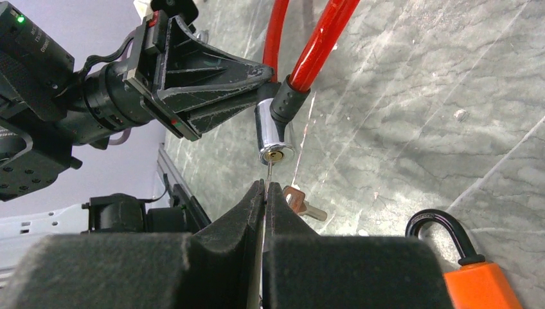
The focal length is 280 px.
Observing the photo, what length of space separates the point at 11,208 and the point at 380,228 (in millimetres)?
754

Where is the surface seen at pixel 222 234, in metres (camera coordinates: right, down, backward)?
(-0.015, 0.023, -0.078)

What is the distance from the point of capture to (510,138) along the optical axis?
12.6 cm

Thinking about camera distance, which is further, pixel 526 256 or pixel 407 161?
pixel 407 161

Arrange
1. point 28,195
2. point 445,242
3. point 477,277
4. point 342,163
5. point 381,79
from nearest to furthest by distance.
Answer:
1. point 477,277
2. point 445,242
3. point 381,79
4. point 342,163
5. point 28,195

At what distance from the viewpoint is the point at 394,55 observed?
176 millimetres

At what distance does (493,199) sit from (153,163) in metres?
0.725

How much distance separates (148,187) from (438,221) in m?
0.727

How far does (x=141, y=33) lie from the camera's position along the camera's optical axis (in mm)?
227

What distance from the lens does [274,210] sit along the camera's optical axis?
9.9cm

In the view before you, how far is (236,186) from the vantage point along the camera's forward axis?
0.350 metres

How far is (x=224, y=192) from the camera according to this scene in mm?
379

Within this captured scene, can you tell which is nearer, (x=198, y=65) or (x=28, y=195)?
(x=198, y=65)

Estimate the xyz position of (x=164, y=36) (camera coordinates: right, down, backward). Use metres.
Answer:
(-0.094, -0.097, -0.231)

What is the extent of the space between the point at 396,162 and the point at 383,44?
7.8cm

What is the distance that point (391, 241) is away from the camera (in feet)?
0.107

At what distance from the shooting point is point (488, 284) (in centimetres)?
11.6
